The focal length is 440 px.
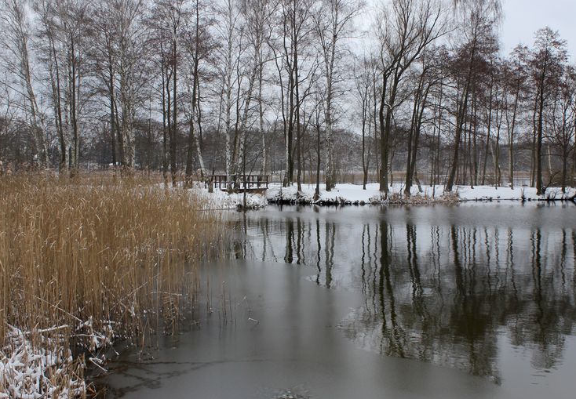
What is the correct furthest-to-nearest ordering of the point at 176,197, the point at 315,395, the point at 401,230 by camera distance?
the point at 401,230 > the point at 176,197 > the point at 315,395

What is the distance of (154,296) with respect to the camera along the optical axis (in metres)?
6.44

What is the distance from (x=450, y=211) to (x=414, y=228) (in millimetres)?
7477

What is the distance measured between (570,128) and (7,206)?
33.5 metres

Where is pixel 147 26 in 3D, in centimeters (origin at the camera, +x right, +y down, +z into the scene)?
(-659, -823, 2141)

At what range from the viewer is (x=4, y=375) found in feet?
10.9

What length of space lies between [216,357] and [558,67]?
30556mm

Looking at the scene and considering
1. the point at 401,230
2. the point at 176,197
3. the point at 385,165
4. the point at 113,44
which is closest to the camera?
the point at 176,197

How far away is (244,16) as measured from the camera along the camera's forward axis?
21.7 m

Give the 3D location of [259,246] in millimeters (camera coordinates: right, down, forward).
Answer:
(-729, 1224, 11809)

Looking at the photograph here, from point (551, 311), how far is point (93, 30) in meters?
21.9

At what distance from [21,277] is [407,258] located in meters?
7.64

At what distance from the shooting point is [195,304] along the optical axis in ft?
21.5

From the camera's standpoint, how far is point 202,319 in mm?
6032

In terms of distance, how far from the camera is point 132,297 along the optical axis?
544 centimetres

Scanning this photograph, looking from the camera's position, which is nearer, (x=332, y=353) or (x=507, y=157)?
(x=332, y=353)

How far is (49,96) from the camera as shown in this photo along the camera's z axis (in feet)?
87.8

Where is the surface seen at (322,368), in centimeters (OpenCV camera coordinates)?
(36, 169, 452)

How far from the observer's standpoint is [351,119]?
40.6m

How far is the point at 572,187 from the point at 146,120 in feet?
110

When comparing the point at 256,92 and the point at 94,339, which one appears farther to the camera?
the point at 256,92

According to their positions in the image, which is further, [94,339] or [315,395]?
[94,339]

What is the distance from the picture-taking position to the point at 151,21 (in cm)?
2166
